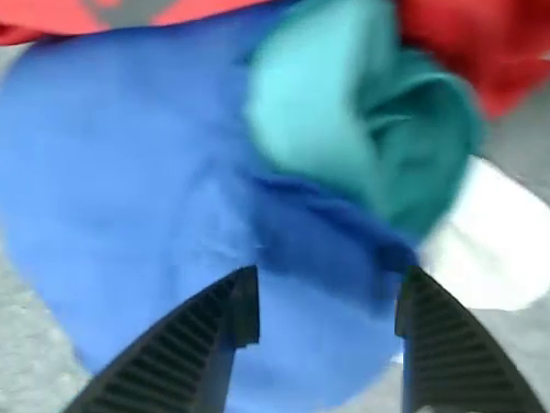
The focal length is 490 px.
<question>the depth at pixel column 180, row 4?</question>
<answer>119 mm.</answer>
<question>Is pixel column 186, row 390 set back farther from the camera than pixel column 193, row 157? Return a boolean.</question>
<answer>False</answer>
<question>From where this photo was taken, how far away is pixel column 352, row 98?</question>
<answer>119 mm.</answer>
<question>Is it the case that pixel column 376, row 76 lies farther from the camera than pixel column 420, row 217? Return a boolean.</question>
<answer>False</answer>
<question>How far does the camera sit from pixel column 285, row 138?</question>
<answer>119 mm.</answer>
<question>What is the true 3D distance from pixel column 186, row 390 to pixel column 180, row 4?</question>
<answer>86 mm.</answer>
